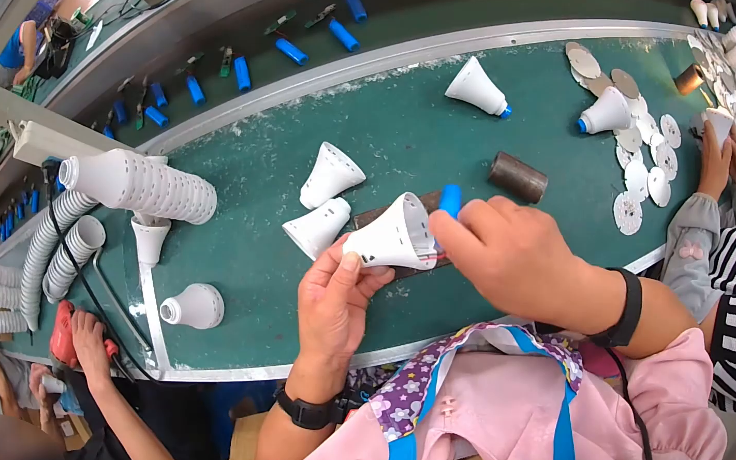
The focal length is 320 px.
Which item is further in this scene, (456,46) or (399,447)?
(456,46)

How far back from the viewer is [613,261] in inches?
13.74

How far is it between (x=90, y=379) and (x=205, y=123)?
0.506 metres

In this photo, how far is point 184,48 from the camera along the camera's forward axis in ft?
1.565

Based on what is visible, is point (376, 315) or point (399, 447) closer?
point (399, 447)

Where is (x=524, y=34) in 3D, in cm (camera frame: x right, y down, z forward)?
(26.0, -30.6, 39.5)

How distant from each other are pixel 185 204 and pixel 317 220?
180mm

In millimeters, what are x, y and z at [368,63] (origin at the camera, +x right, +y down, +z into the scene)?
(5, -243, 423)

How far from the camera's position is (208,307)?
379mm

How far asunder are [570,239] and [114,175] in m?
0.544

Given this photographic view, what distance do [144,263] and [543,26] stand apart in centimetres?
76.6

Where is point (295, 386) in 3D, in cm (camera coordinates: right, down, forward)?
(-6.8, 15.5, 28.1)

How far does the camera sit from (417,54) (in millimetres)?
417

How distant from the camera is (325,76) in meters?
0.431

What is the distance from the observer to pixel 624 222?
348 millimetres

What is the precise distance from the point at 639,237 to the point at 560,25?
1.202 feet

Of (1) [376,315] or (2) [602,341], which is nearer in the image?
(2) [602,341]

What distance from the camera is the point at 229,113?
440 mm

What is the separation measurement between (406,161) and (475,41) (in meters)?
0.233

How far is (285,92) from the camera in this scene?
0.433 meters

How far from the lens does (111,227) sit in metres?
0.454
